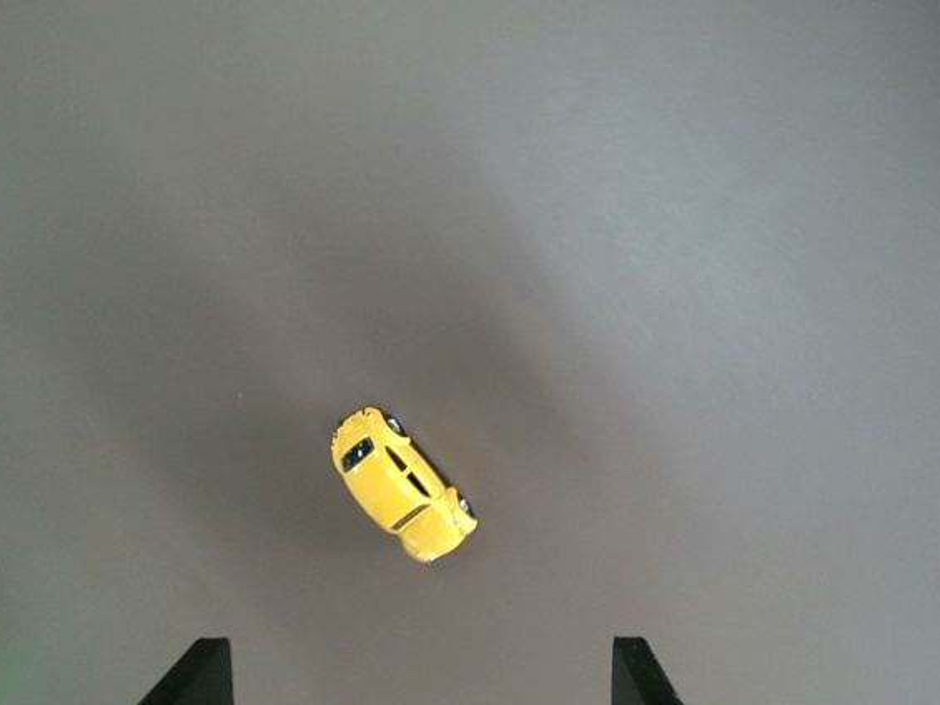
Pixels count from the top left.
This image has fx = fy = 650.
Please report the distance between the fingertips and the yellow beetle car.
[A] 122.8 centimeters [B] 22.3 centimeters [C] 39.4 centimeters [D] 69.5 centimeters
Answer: B
